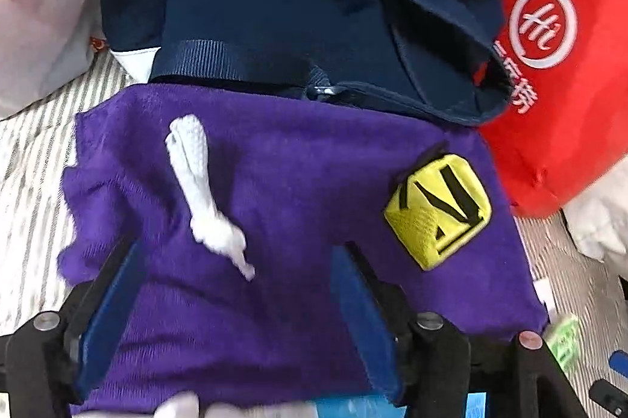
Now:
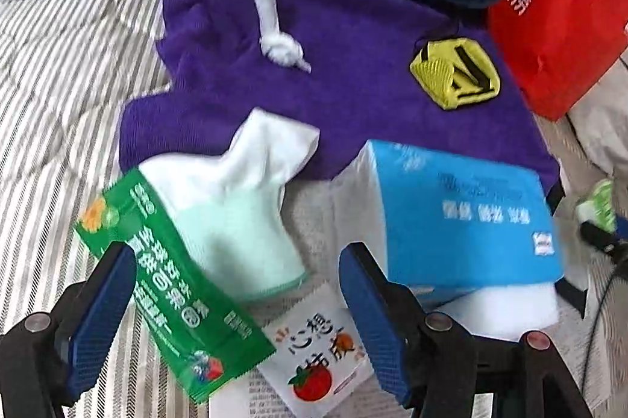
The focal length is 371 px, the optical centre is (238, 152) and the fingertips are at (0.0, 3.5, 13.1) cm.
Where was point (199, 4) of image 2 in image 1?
[109, 186]
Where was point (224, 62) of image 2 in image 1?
[151, 254]
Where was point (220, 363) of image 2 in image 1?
out of view
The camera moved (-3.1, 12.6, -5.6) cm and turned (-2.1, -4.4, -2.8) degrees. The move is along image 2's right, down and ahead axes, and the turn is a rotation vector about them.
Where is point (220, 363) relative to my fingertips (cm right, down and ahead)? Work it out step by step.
Same point in image 1: out of view, so can't triangulate
Depth by eye ≈ 15.9 cm
Right of the camera ≈ -0.9 cm
Down from the camera ≈ 10.3 cm
From the fingertips = (right, down, depth) - fingertips = (-0.9, 10.3, 15.9) - (0.0, 3.5, 13.1) = (-0.9, 6.8, 2.8) cm
Between the fingers? no
